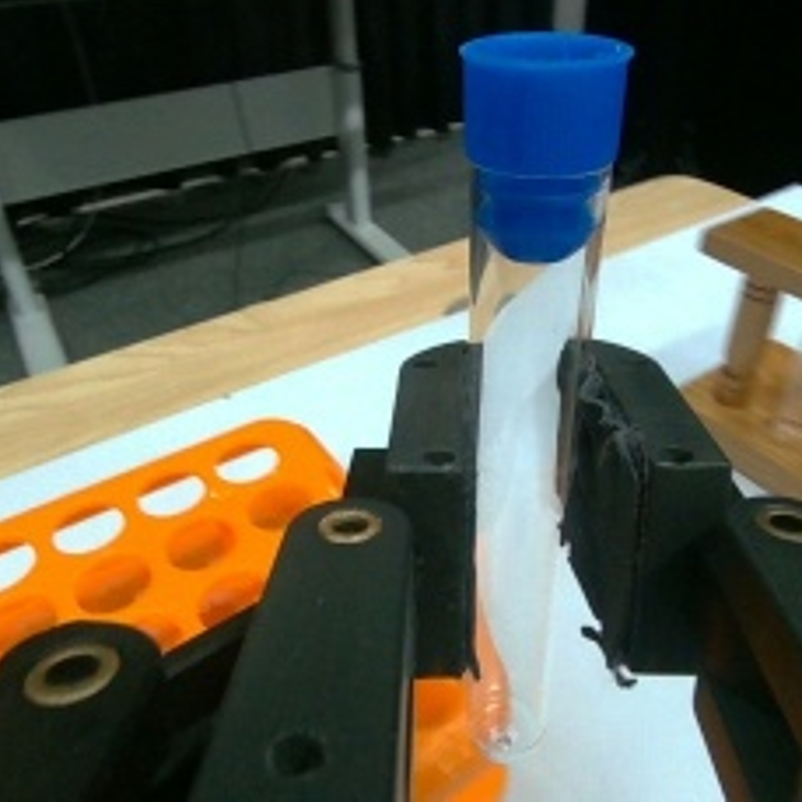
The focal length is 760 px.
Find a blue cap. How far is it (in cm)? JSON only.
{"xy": [541, 75], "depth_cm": 5.9}
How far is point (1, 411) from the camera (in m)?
0.349
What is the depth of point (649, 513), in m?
0.074
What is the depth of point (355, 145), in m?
1.687
